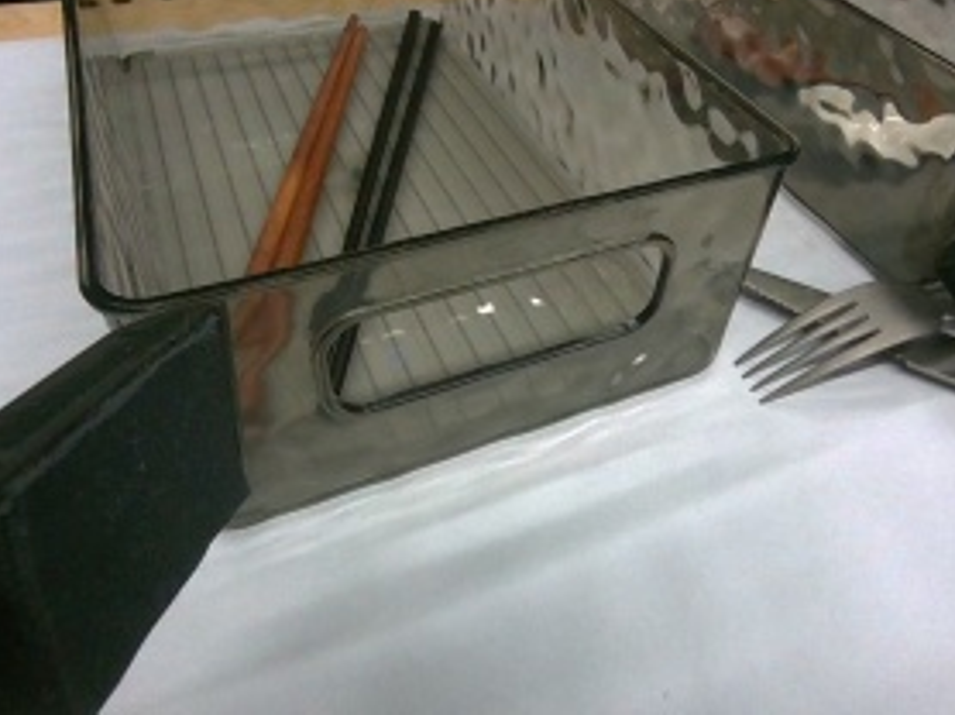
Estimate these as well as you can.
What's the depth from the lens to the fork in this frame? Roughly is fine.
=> 223 mm
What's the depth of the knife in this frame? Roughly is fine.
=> 231 mm
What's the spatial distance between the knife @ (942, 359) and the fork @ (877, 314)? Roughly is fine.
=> 29 mm
